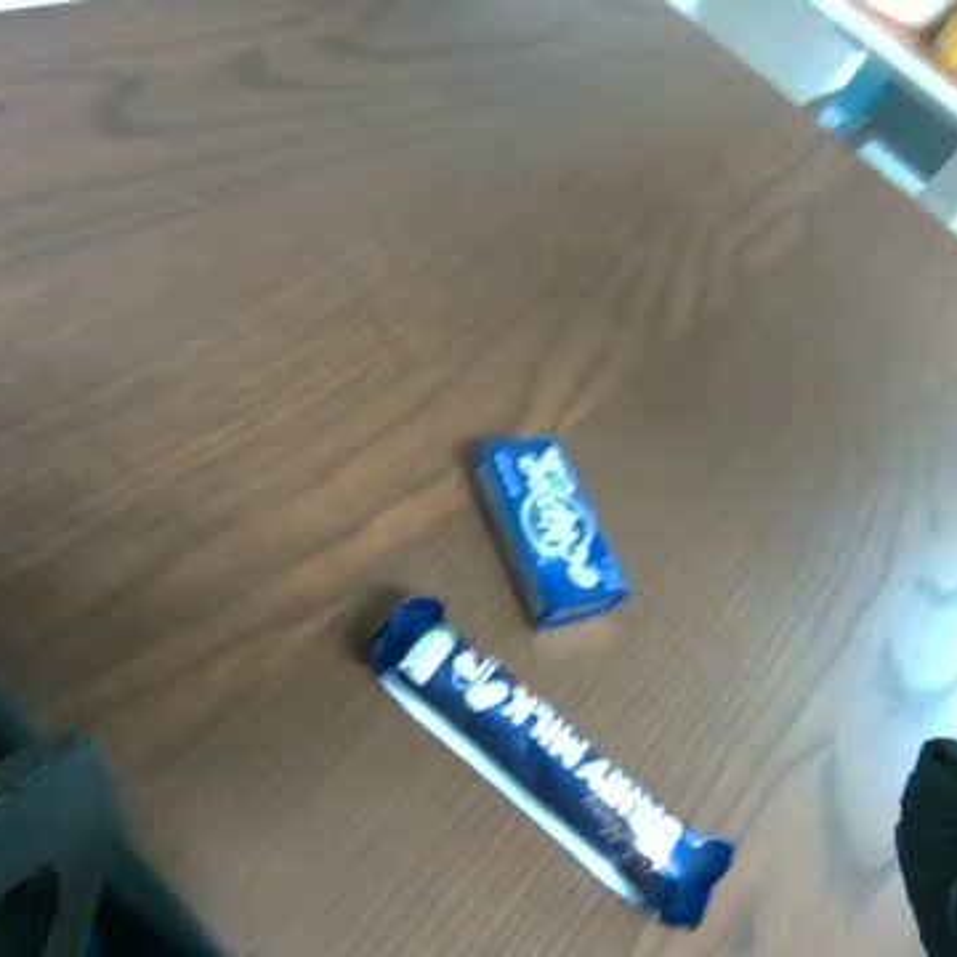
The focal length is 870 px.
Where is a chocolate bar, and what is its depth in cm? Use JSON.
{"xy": [663, 862], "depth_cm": 28.7}
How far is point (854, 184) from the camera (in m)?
0.705
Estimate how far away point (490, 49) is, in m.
0.602
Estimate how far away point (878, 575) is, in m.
0.444
